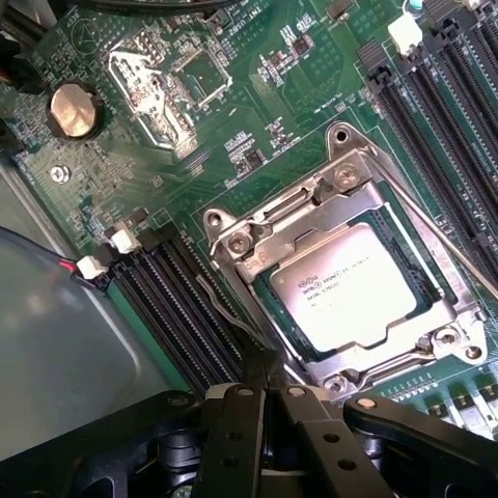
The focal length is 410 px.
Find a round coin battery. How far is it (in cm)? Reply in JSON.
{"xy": [74, 110], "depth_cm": 16.0}
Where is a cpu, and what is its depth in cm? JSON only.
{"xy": [356, 284], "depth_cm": 14.9}
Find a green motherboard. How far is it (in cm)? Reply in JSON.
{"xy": [281, 92], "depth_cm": 14.5}
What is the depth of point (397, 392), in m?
0.165
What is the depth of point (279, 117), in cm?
14.7
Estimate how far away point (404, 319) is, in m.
0.149
